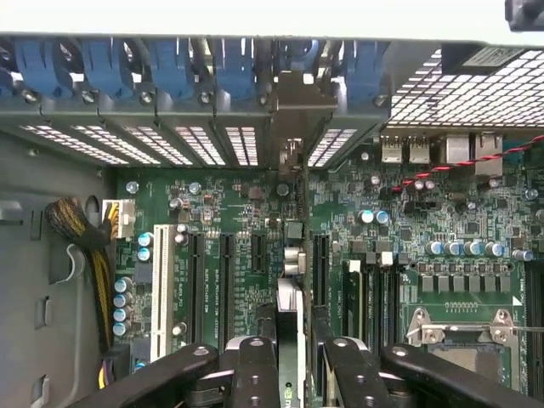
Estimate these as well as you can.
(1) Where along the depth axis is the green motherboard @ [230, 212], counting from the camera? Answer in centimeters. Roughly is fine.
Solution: Maybe 22 cm.
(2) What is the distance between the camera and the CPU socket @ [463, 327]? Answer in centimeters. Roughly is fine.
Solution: Close to 21 cm.
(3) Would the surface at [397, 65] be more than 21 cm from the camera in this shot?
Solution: No
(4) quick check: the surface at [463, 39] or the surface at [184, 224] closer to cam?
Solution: I'd say the surface at [463, 39].
